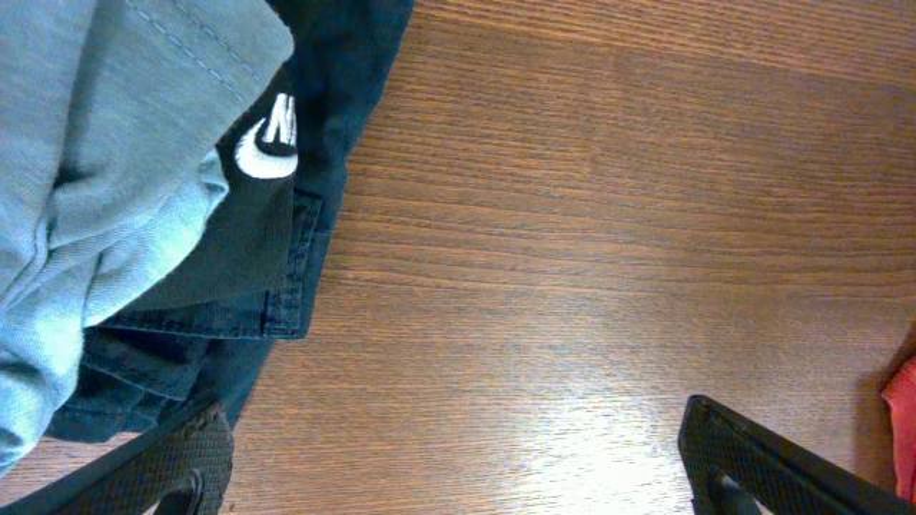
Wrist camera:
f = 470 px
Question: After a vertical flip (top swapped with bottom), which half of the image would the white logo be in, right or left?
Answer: left

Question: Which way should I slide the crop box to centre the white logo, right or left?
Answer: left

